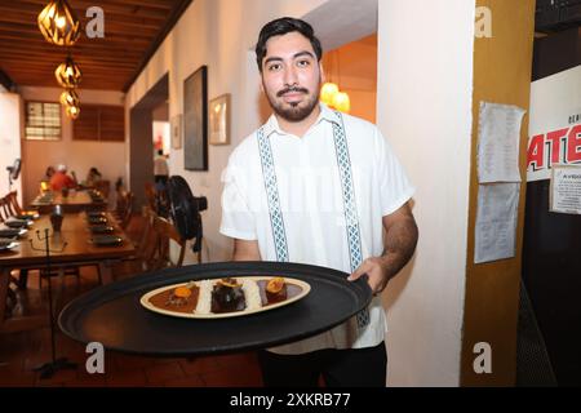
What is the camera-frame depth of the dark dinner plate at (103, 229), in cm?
380.8
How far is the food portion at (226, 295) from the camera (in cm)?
114.8
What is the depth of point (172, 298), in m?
1.184
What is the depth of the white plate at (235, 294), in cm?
102.3
